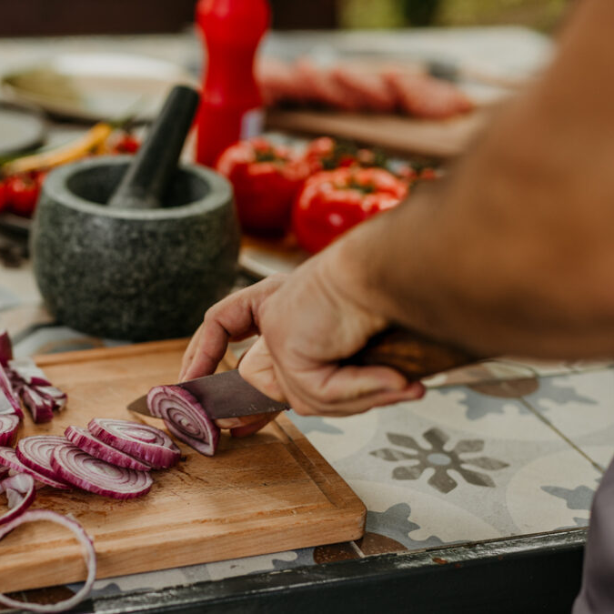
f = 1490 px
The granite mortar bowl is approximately 6 inches in width.
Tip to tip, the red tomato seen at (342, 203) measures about 4 inches.
